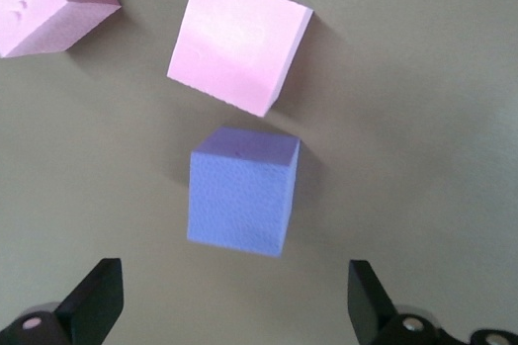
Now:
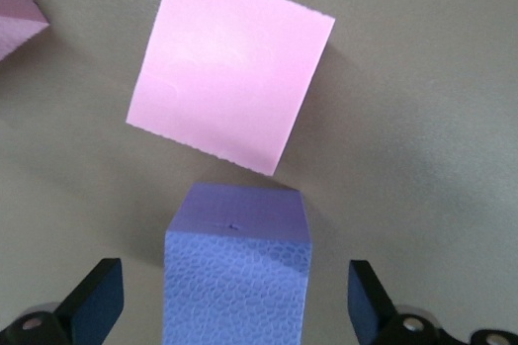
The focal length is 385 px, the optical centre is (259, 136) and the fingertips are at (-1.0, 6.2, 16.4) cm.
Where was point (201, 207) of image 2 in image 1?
[219, 140]
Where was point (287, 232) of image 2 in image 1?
[274, 158]
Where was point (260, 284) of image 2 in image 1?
[253, 193]
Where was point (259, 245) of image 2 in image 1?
[253, 166]
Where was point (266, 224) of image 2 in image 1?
[262, 154]
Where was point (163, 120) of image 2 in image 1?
[191, 75]
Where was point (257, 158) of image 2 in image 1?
[252, 104]
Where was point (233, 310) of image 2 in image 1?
[235, 211]
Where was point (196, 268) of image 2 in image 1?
[210, 179]
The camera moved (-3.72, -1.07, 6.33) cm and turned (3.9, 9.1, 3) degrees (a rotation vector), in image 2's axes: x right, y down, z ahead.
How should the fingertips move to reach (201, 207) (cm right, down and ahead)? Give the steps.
In image 1: (219, 140)
Lens distortion: small
Without the rotation = (219, 140) rotated by (-3.9, -9.1, -3) degrees = (156, 171)
Parallax in x = 156 - 201 = -45 px
Pixels from centre = 156 - 259 = -103 px
Depth = (focal length × move right - pixels from centre × move ahead) / parallax = (385 × (-3.72) - (-103) × 6.33) / (-45) = (-1432.2 - (-651.99)) / (-45) = -780.21 / (-45) = 17.3 cm
Right of the camera = (x - centre x) × depth / focal length = (201 - 259) × 17.3 / 385 = -2.6 cm
Down from the camera = (y - centre y) × depth / focal length = (207 - 136) × 17.3 / 385 = 3.2 cm
Offset = (right, down, depth) - fingertips = (-2.6, 3.2, 17.3) - (-1.0, 6.2, 16.4) = (-1.6, -3.0, 0.9) cm
Would closing now pinch that exact spot? no
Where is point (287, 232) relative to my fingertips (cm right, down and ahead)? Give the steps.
In image 1: (274, 158)
Lens distortion: small
Without the rotation = (274, 158) rotated by (-3.9, -9.1, -3) degrees = (214, 185)
Parallax in x = 214 - 287 = -73 px
Pixels from centre = 214 - 259 = -45 px
Depth = (focal length × move right - pixels from centre × move ahead) / parallax = (385 × (-3.72) - (-45) × 6.33) / (-73) = (-1432.2 - (-284.85)) / (-73) = -1147.35 / (-73) = 15.7 cm
Right of the camera = (x - centre x) × depth / focal length = (287 - 259) × 15.7 / 385 = 1.1 cm
Down from the camera = (y - centre y) × depth / focal length = (232 - 136) × 15.7 / 385 = 3.9 cm
Offset = (right, down, depth) - fingertips = (1.1, 3.9, 15.7) - (-1.0, 6.2, 16.4) = (2.1, -2.3, -0.7) cm
Would closing now pinch that exact spot? no
